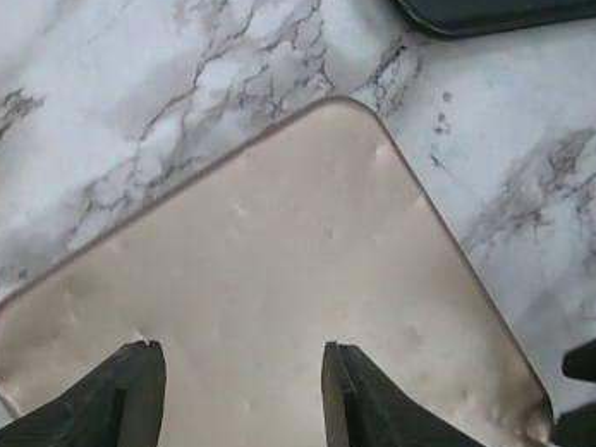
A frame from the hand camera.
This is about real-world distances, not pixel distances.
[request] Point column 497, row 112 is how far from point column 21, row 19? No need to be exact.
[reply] 25 centimeters
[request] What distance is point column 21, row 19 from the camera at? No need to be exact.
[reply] 30 centimeters
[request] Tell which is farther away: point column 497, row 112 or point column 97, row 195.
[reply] point column 497, row 112
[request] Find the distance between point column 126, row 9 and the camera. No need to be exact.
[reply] 31 centimeters
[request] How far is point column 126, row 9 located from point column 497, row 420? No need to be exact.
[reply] 25 centimeters
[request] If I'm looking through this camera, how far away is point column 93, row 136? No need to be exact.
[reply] 30 centimeters
